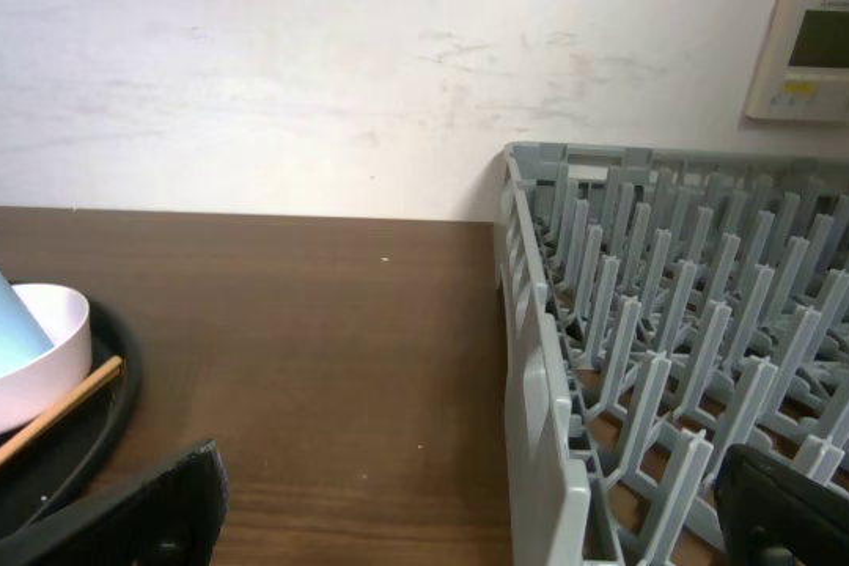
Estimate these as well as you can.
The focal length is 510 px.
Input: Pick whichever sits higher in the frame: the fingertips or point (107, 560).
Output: the fingertips
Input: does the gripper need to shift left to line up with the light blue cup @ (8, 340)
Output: yes
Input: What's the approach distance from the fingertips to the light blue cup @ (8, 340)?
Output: 189 mm
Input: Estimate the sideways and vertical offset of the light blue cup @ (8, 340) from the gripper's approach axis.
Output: left: 277 mm / down: 88 mm
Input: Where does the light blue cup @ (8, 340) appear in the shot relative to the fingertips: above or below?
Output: above
